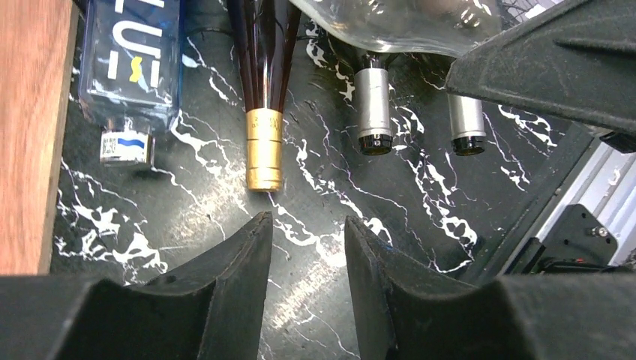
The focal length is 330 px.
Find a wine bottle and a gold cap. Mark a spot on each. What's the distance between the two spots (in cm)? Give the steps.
Wine bottle: pixel (263, 19), depth ~ 25.9 cm
Gold cap: pixel (263, 176), depth ~ 24.9 cm
Offset across the image ~ 12.7 cm
Depth offset = 25.9 - 24.9 = 1.0 cm
Distance = sqrt(offset across the image**2 + depth offset**2) = sqrt(12.7**2 + 1.0**2) = 12.7 cm
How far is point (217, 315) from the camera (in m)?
0.063
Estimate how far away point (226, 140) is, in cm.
29.7
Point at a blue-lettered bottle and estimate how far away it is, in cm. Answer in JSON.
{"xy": [129, 91], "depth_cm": 21.0}
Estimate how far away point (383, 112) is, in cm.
26.2
